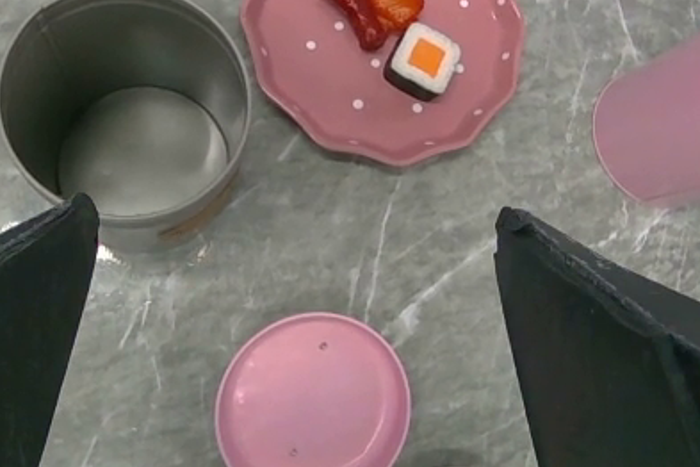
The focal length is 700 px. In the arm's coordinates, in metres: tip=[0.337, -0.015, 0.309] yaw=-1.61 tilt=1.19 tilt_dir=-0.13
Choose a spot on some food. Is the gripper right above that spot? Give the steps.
Food: at (396, 25)
Spot straight below the gripper: (216, 302)
Gap right in the image ≈ 0.110 m
Gap up in the image ≈ 0.182 m
Image right, in the arm's axes = (cos(yaw), sin(yaw)) = (cos(-1.61), sin(-1.61)) = (-0.039, -0.999)
Image up, in the arm's axes = (-sin(yaw), cos(yaw)) = (0.999, -0.039)
Move = gap right * image right + gap up * image up = 0.110 * (-0.039, -0.999) + 0.182 * (0.999, -0.039) = (0.178, -0.117) m
New position = tip + move = (0.337, -0.015) + (0.178, -0.117) = (0.515, -0.132) m
Distance to move = sqrt(0.178^2 + (-0.117)^2) = 0.213 m
Lined up (within 0.02 m)? 0.213 >= 0.02, so no
